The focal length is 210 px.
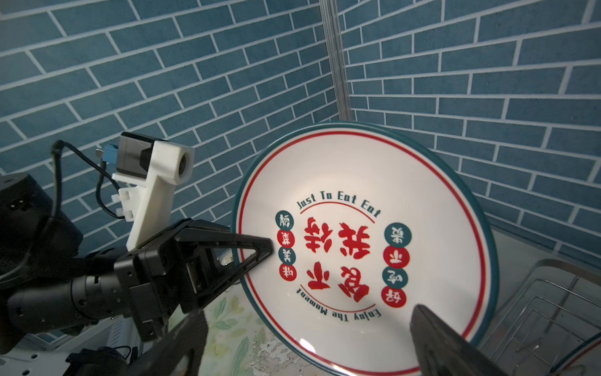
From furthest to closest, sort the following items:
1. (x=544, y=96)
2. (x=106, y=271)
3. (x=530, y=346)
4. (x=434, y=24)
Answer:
(x=434, y=24) > (x=544, y=96) > (x=530, y=346) > (x=106, y=271)

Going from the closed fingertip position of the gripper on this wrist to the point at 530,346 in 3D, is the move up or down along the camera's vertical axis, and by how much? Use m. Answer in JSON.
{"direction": "down", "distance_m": 0.153}

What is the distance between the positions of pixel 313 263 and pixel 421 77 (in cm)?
50.5

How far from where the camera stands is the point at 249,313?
47.1cm

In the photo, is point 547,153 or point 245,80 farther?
point 245,80

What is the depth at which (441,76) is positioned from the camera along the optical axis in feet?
1.469

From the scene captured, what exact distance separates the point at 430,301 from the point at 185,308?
0.561 ft

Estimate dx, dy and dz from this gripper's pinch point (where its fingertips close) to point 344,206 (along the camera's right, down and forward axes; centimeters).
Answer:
(2.9, -4.4, 5.9)

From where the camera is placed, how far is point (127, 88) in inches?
17.94

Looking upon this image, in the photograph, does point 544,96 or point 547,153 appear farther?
point 547,153

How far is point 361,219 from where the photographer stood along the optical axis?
0.150 metres

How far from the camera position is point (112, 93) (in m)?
0.447

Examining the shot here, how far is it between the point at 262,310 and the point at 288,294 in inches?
1.07

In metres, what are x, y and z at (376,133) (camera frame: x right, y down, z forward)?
(0.045, -0.038, 0.135)

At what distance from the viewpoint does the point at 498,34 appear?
34.7 centimetres

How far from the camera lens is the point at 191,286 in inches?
5.92

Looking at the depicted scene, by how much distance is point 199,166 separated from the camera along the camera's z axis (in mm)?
580

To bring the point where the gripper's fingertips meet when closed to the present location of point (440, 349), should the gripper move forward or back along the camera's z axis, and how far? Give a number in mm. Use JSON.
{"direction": "back", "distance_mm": 22}

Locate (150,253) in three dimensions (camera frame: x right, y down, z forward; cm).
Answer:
(-9.6, 3.3, 13.0)

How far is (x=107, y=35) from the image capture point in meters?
0.416

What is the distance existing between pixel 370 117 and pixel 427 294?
623 millimetres

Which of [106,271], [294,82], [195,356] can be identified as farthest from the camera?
[294,82]

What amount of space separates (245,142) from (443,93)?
50.7 centimetres

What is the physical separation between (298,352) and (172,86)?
0.571 metres

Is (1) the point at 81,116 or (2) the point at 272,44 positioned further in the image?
(2) the point at 272,44

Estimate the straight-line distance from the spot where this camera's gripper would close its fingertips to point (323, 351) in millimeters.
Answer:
101

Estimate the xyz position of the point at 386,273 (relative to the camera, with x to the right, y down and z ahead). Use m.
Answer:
(0.058, 0.052, 0.154)
